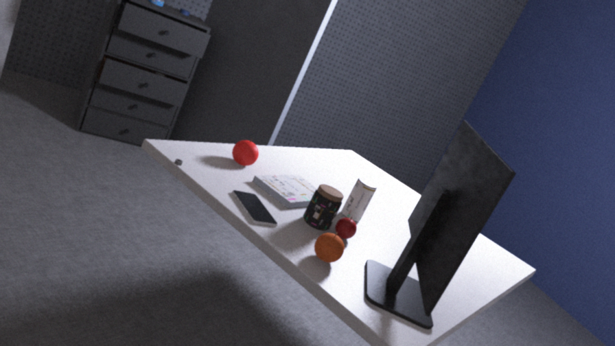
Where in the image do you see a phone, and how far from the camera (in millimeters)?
[254, 209], 1375 millimeters

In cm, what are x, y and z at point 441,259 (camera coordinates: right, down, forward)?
(27.0, 17.4, 108.9)

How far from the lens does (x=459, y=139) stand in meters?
1.38

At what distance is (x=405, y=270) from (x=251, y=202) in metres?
0.43

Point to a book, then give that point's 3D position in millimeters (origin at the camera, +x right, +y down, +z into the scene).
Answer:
(287, 189), at (-59, 47, 1572)

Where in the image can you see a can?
(359, 199)

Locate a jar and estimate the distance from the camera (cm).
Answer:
(323,207), 142.7 cm

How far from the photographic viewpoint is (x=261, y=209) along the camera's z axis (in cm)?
139.2

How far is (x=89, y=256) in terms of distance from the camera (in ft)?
7.00

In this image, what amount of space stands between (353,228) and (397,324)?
34.0cm

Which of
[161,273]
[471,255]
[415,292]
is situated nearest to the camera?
[415,292]

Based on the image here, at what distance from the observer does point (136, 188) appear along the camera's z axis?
2.82m

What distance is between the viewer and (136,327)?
6.192 feet

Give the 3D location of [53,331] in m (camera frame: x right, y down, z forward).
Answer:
(-0.800, 0.501, 1.706)

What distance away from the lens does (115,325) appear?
1851 mm

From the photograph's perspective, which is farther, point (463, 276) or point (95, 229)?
point (95, 229)

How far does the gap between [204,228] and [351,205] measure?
1317 millimetres

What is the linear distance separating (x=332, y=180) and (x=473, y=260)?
1.780 feet

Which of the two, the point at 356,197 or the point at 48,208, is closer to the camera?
the point at 356,197

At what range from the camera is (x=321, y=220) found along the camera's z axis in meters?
1.44

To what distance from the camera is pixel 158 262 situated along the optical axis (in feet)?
7.54
